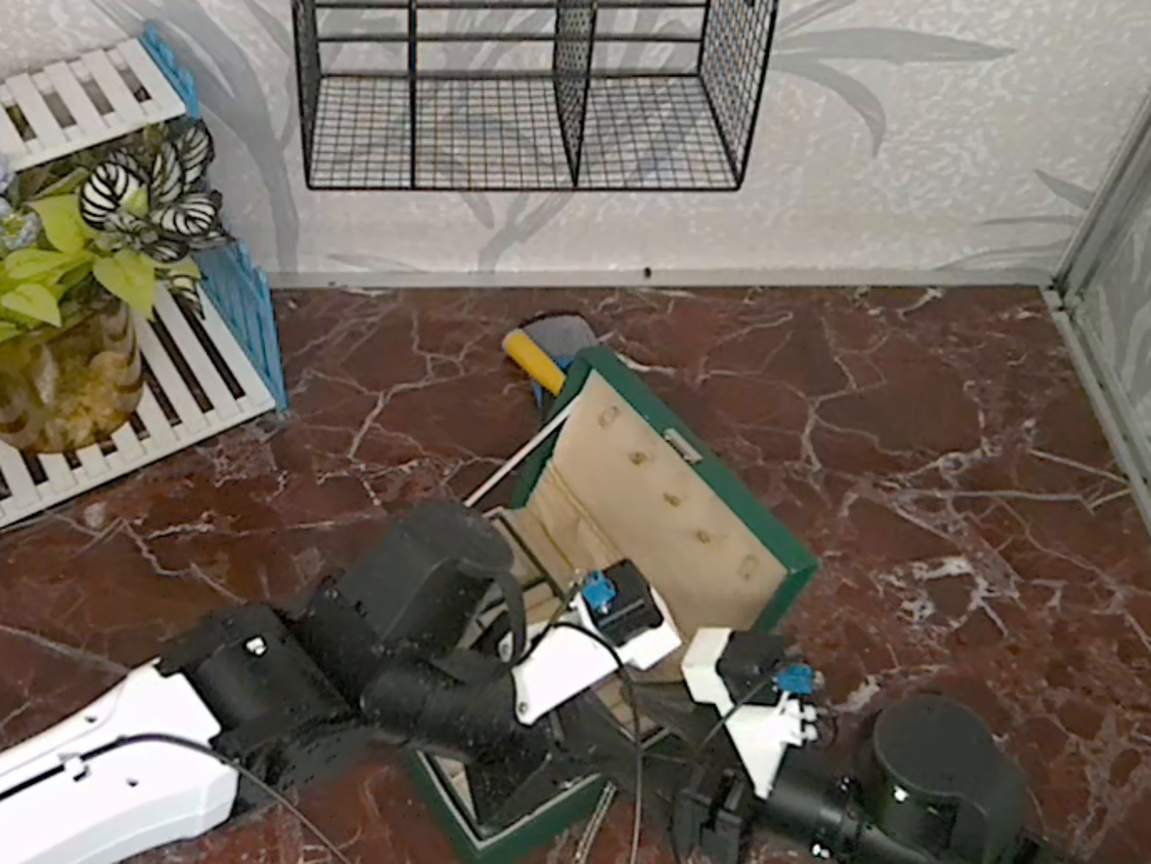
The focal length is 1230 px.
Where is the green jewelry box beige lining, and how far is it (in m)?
(634, 534), 0.901 m
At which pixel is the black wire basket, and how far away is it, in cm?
(441, 50), 107.5 cm
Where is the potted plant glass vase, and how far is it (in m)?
(40, 297), 0.867 m
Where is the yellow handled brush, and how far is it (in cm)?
(542, 347), 115.4 cm
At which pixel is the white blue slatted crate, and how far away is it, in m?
(49, 281), 0.893 m
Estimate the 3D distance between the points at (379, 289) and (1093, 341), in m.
0.72
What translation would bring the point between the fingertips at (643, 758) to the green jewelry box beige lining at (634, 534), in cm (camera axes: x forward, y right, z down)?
20.7, 2.8, -10.1
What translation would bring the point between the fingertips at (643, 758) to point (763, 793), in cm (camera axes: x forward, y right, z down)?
-2.5, 6.1, 1.1
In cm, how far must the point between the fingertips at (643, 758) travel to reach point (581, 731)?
8.8
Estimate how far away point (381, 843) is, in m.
0.88
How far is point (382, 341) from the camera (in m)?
1.19
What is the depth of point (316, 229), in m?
1.23
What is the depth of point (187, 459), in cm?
109.8
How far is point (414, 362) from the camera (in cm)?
117.4
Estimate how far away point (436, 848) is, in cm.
87.7
